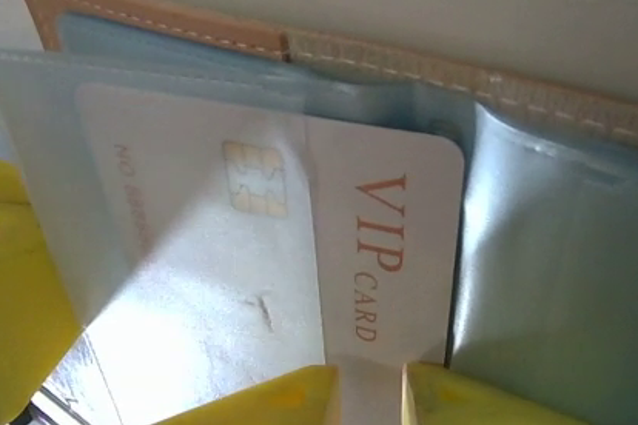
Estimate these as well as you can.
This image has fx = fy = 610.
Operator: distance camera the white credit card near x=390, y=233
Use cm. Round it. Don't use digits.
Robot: Eight centimetres.
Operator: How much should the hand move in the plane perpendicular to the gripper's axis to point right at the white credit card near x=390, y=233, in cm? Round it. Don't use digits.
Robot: Right zero centimetres, up three centimetres.
